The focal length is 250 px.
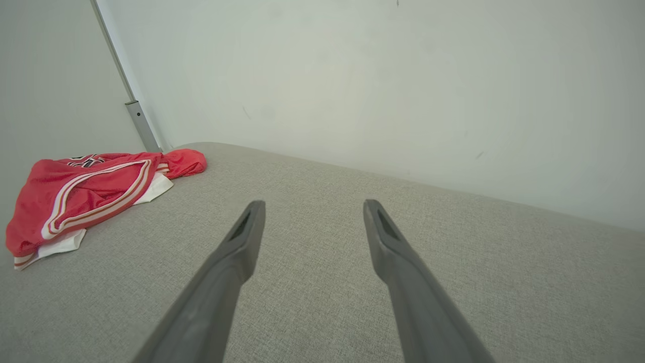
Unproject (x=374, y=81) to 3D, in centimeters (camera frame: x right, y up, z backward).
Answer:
(10.2, 18.9, -47.4)

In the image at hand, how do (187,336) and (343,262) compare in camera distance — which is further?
(343,262)

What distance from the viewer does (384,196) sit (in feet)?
1.097

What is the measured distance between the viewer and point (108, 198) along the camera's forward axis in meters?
0.348

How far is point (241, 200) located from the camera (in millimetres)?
331

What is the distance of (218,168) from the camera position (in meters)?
0.426

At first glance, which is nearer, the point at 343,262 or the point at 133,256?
the point at 343,262

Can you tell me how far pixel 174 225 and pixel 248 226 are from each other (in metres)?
0.263

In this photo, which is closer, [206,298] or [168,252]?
[206,298]

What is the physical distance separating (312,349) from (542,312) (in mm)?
183

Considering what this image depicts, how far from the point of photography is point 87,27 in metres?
0.688

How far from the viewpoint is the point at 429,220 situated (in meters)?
0.287

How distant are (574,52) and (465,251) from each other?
0.332 meters

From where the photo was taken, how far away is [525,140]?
400 millimetres

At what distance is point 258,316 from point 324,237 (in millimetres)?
99

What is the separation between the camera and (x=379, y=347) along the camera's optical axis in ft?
0.573

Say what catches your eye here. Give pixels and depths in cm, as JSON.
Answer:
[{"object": "garment", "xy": [85, 192], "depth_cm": 33.7}]

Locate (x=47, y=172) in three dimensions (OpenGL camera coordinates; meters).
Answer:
(-0.384, 0.011, -0.328)
